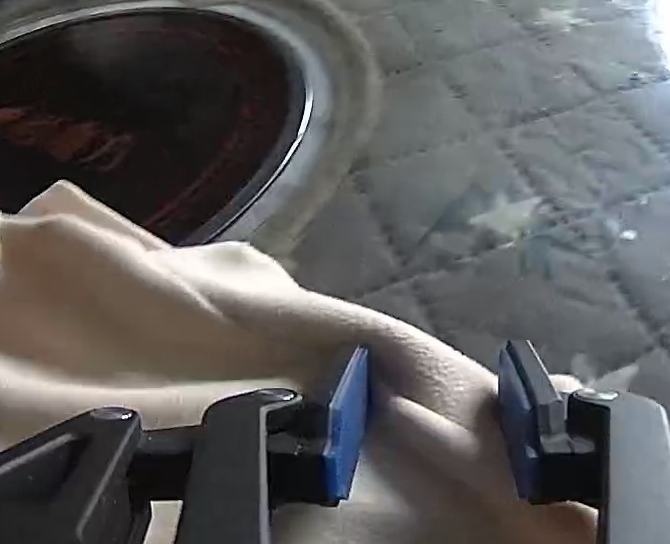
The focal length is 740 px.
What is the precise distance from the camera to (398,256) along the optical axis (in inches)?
8.69

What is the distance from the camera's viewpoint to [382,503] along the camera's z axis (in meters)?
0.136

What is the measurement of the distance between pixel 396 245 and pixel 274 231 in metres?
0.040

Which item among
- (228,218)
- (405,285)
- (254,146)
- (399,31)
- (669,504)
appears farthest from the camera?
(399,31)

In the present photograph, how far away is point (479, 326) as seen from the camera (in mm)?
197

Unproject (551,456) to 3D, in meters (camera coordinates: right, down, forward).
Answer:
(0.028, 0.025, 0.096)

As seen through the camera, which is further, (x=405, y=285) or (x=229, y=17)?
(x=229, y=17)

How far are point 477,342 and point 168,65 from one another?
0.218 meters

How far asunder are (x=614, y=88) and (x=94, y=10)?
291mm

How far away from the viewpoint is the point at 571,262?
0.686 feet

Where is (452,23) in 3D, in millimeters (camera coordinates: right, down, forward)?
(53, -114, 328)

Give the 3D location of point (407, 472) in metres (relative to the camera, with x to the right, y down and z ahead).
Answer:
(0.013, 0.038, 0.139)

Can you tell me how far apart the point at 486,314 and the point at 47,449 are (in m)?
0.138

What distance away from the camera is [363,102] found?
0.288 metres

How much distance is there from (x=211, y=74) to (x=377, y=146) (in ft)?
0.338

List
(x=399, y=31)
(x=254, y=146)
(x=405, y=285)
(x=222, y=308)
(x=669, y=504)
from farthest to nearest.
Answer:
(x=399, y=31) > (x=254, y=146) > (x=405, y=285) > (x=222, y=308) > (x=669, y=504)

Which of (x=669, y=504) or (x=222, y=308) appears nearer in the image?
(x=669, y=504)

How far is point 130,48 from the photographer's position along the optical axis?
356 millimetres

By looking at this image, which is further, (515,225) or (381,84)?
(381,84)

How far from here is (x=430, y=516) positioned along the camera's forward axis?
0.135m

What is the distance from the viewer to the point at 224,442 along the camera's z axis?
0.298 feet

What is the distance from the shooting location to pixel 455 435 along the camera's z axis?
140mm

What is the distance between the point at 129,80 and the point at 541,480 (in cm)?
29.0
